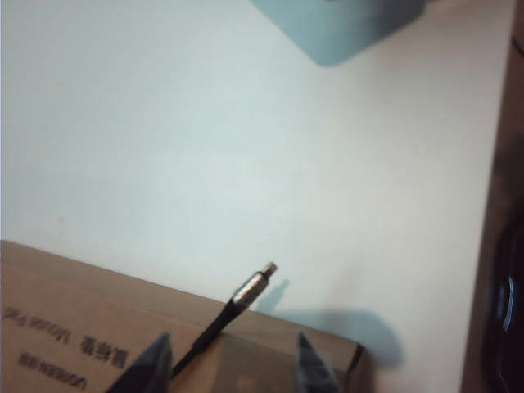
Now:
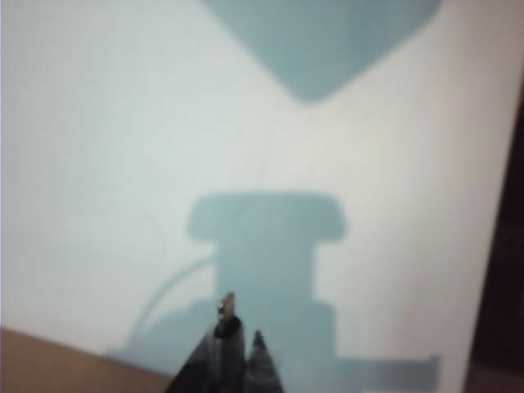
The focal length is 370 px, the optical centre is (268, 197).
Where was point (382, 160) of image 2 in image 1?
[386, 125]
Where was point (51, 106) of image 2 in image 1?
[138, 91]
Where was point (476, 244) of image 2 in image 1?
[468, 193]
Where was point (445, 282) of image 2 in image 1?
[441, 227]
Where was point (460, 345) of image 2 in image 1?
[456, 288]
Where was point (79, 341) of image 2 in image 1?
[122, 274]
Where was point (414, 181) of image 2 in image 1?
[413, 141]
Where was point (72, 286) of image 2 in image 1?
[126, 227]
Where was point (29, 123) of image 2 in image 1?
[120, 102]
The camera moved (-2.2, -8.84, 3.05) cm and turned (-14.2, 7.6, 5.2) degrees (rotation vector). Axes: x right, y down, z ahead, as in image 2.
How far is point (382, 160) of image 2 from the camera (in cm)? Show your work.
In image 1: (386, 125)
Lens distortion: small
Without the rotation = (386, 125) rotated by (14.2, -7.6, -5.2) degrees = (330, 18)
Disparity in y = 18 - 160 = -142 px
Pixels from centre = 18 - 197 = -179 px
Depth = (focal length · move down - pixels from centre · move ahead) / disparity = (370 · (-8.84) - (-179) · 3.05) / (-142) = (-3270.8 - (-545.95)) / (-142) = -2724.85 / (-142) = 19.2 cm
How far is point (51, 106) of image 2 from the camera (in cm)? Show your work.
In image 1: (138, 91)
Lens distortion: small
Without the rotation = (138, 91) rotated by (14.2, -7.6, -5.2) degrees = (45, -12)
Disparity in y = -12 - 106 = -118 px
Pixels from centre = -12 - 197 = -209 px
Depth = (focal length · move down - pixels from centre · move ahead) / disparity = (370 · (-8.84) - (-209) · 3.05) / (-118) = (-3270.8 - (-637.45)) / (-118) = -2633.35 / (-118) = 22.3 cm
